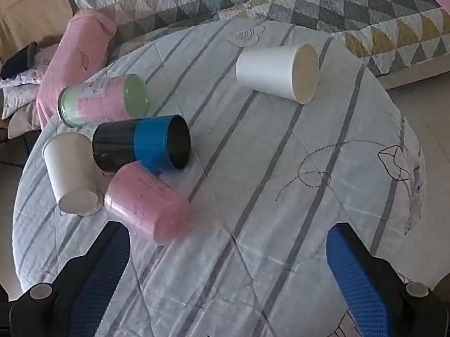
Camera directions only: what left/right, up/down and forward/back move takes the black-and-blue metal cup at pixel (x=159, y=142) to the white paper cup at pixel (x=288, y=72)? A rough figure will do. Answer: 137 mm to the right, 76 mm up, 7 mm forward.
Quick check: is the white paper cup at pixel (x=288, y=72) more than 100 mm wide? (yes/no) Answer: No.
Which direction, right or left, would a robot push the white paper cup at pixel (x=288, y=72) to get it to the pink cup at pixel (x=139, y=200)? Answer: Left.
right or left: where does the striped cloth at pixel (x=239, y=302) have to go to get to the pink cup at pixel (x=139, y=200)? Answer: Left.
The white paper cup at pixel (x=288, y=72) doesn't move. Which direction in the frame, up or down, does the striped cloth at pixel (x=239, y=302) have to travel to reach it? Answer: Up.
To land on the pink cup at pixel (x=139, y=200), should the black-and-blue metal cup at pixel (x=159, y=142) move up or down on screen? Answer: Down.
